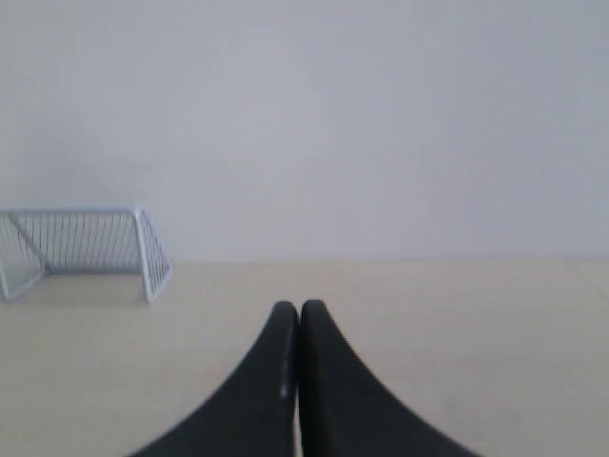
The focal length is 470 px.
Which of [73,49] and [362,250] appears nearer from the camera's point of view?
[73,49]

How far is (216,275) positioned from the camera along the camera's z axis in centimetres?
70.4

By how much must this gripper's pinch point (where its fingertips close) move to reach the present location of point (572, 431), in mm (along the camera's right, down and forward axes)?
(233, 160, 288)

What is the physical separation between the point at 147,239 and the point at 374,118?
0.344 metres

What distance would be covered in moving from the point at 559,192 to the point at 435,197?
172mm

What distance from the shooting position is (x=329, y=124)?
638 millimetres

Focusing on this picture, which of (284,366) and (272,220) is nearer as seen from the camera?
(284,366)

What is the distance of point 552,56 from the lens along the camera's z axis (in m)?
0.597

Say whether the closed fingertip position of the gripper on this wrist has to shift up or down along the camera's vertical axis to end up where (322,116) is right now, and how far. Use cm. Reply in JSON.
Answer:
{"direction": "up", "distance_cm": 15.8}

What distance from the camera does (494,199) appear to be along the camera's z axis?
0.671 m

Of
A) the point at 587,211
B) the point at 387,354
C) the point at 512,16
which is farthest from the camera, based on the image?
the point at 587,211

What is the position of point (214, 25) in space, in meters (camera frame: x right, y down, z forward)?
(-0.112, -0.233, 0.595)

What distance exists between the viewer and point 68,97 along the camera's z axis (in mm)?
637

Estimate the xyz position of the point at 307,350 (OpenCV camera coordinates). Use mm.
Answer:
(1, 27, 91)

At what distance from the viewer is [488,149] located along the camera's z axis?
64.4 cm

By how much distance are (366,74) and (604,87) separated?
1.004 feet

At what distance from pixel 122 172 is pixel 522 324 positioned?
0.564 metres

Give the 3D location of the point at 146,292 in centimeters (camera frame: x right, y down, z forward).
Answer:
(-21.1, 11.1, 63.1)

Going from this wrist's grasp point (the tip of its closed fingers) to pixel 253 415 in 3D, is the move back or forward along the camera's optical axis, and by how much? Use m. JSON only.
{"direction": "back", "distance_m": 0.052}

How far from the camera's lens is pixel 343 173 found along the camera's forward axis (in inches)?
26.14

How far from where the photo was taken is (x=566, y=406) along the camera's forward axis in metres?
0.437

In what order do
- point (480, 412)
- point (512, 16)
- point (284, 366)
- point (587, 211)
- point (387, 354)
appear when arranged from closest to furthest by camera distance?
1. point (284, 366)
2. point (480, 412)
3. point (387, 354)
4. point (512, 16)
5. point (587, 211)

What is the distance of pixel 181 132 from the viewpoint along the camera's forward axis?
0.649 m

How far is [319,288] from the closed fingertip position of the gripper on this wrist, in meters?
0.539

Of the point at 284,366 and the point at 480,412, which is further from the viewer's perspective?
the point at 480,412

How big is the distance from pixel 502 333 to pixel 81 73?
61.9 cm

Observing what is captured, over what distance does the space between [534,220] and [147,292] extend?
0.552m
